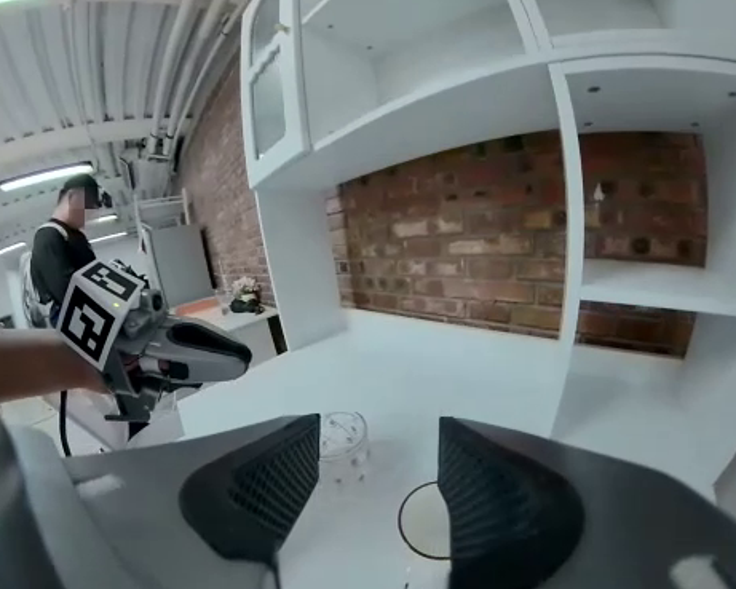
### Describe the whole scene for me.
A gripper's two dark ribbed jaws point toward a white desk unit with shelves, set against a brick wall. A clear patterned glass and a round pale item with a dark rim sit near the jaws. On the left, another gripper with black-and-white markers is in view, and a person in dark clothes stands in the background.

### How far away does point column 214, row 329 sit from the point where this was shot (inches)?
The camera's distance to point column 214, row 329 comes out to 10.8 in.

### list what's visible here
Two gripper jaws, a clear glass, a round dark-rimmed item, a white desk with shelves, a brick wall, a second gripper with markers, a person, and a back table with flowers.

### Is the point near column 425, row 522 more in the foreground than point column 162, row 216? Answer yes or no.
Yes.

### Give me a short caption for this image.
A gripper reaches over a white shelved desk with a clear glass on it, in front of a brick wall.

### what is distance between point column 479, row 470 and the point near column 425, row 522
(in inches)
The distance from point column 479, row 470 to the point near column 425, row 522 is 11.1 in.

